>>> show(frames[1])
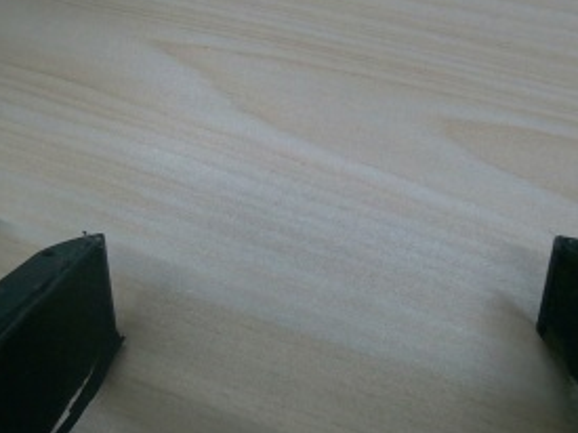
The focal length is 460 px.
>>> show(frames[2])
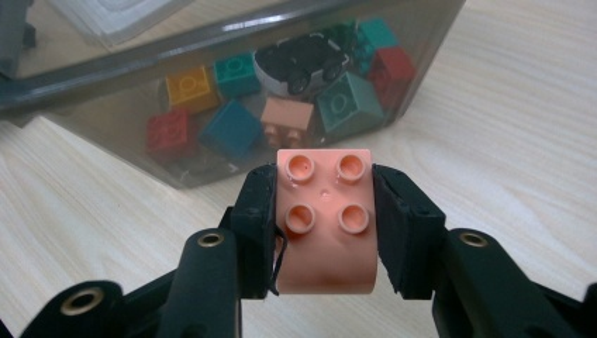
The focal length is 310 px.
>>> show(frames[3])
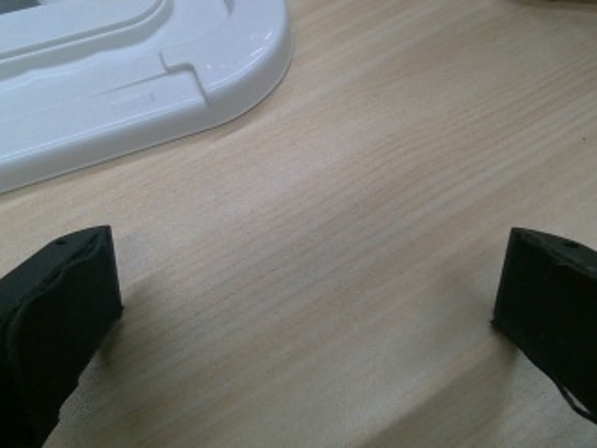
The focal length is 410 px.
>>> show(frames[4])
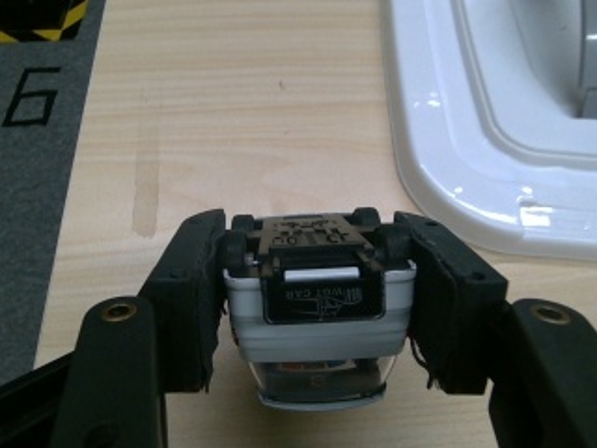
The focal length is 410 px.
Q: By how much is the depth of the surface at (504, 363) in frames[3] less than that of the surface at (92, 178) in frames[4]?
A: 0.064 m
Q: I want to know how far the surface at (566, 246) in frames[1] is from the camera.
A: 0.080 m
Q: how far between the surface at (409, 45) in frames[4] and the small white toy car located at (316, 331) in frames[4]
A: 0.165 m
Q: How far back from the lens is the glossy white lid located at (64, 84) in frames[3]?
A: 0.115 m
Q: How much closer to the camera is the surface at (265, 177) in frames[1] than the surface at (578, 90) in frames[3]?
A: 0.020 m
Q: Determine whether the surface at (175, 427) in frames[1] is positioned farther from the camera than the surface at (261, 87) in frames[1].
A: no
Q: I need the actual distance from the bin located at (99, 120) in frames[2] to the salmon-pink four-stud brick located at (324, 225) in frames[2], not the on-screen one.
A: 0.109 m
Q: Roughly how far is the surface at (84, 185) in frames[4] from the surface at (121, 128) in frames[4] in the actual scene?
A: 0.032 m
